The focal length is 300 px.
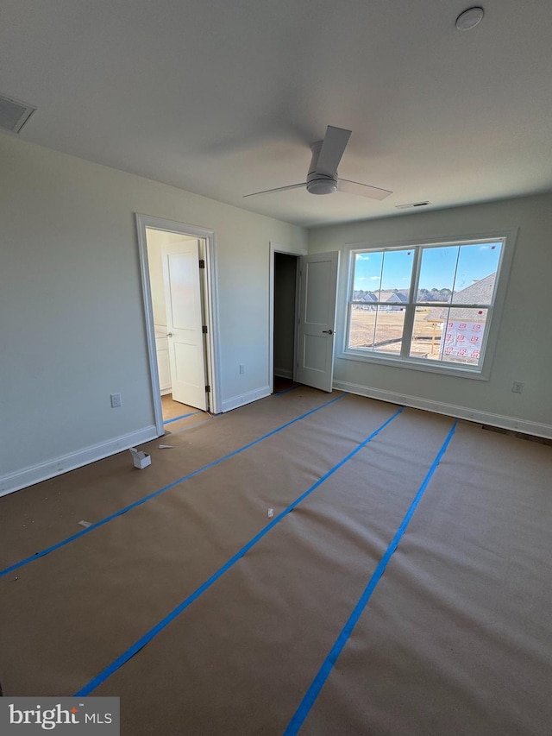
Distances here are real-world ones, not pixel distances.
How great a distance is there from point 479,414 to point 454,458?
1.17m

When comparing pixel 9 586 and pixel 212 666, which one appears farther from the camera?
pixel 9 586

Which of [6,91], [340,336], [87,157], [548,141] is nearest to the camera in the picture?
[6,91]

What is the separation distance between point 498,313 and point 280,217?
3015 millimetres

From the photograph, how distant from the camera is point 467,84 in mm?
1463

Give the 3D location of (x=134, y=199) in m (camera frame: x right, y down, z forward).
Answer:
(-1.30, -1.55, 2.72)

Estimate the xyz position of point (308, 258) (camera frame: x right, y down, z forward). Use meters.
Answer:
(0.51, -1.74, 4.68)

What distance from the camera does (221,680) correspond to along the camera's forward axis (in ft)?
3.99

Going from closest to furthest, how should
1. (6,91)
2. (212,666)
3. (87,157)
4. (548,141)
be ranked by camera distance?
(212,666)
(6,91)
(548,141)
(87,157)

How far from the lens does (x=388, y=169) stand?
246 cm

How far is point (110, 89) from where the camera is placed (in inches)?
60.2

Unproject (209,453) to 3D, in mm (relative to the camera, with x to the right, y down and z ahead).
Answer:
(-667, 852, 2947)

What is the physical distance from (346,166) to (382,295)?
7.36 ft

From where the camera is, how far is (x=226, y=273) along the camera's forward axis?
369 cm

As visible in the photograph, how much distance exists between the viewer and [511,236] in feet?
10.7

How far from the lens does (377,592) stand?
1588 millimetres

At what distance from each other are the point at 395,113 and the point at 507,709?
9.37 ft

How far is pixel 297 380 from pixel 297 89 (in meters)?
4.15

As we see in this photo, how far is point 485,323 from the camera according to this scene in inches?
142

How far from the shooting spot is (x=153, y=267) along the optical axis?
437 centimetres

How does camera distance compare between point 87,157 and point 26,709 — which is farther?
point 87,157

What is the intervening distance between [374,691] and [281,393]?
3.71 m

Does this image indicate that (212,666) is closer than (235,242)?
Yes
